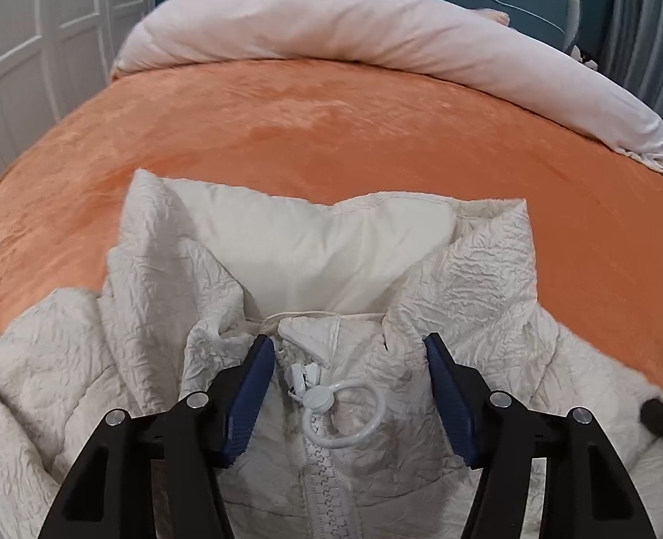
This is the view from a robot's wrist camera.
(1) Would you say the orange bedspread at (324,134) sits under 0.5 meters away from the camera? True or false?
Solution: true
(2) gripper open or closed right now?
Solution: The gripper is open, with a clear gap between its fingers.
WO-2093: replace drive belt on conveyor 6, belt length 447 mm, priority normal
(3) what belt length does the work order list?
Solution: The work order lists a belt length of 447 mm.
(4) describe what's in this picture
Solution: A cream crinkled zip-up jacket lies on an orange bedspread with a pale pink roll of bedding behind it, and two black gripper fingers with blue pads reach in over the jacket.
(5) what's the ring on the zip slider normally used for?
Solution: It's a pull for opening and closing the zip.
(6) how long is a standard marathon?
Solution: About 42.2 km
